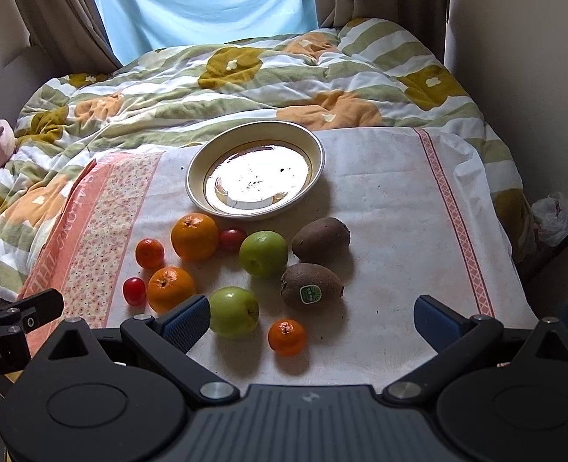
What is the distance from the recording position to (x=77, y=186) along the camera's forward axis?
0.51 meters

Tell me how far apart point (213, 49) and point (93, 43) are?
2.556 feet

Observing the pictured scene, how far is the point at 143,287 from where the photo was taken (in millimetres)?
362

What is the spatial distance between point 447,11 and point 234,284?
1.47 meters

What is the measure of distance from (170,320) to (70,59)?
1889mm

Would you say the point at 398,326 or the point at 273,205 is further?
the point at 273,205

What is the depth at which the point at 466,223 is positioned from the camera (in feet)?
1.18

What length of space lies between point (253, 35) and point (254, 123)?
123.7 cm

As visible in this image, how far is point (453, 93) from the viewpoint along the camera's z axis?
2.492ft

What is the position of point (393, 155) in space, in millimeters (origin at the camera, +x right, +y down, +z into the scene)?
(164, -114, 453)

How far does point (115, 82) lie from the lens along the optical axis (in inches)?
48.34

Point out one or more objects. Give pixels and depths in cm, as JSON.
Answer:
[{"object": "empty bowl", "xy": [256, 147], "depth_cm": 49.2}]

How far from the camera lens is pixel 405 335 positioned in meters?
0.30

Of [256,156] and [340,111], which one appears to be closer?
[256,156]

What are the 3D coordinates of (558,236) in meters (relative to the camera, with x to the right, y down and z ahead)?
(0.701, 0.021, 0.594)

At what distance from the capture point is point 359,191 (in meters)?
0.42

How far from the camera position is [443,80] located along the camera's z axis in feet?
2.69
